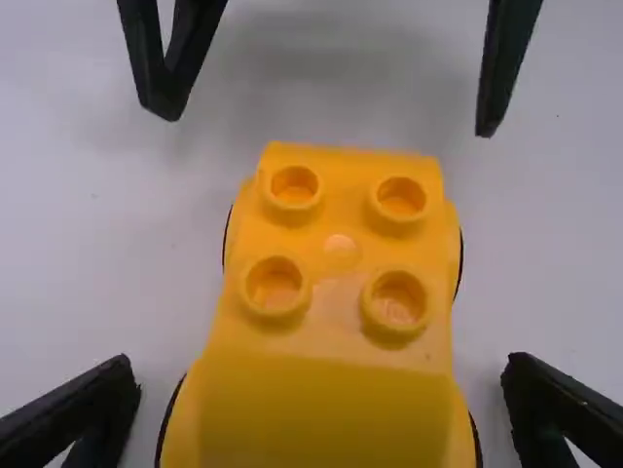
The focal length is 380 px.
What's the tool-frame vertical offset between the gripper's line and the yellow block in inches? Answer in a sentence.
In the eye-in-hand camera, the up/down gap between the gripper's aim and the yellow block is 1.0 inches up.
